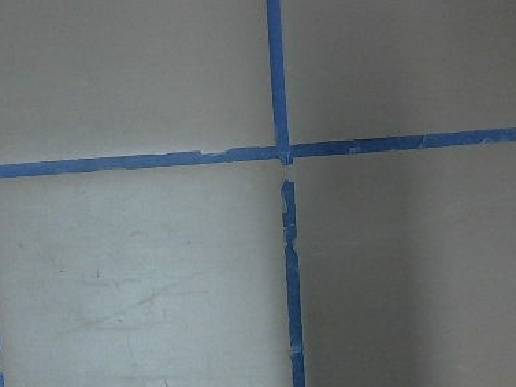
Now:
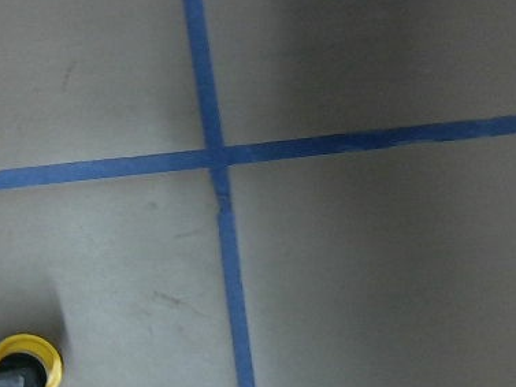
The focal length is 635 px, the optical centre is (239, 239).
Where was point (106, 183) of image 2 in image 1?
out of view
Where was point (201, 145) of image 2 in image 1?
out of view
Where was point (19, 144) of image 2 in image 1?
out of view
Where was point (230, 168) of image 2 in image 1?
out of view
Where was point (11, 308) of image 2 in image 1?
out of view
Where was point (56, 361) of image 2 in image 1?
out of view
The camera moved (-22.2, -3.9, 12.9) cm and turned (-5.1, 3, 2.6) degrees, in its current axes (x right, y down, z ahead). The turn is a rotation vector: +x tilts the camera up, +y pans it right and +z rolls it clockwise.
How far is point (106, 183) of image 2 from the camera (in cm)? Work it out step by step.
Same point in image 1: out of view, so can't triangulate
Depth by eye ~ 34.2 cm
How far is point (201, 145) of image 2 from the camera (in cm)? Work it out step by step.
Same point in image 1: out of view, so can't triangulate
Depth by eye ~ 33.9 cm
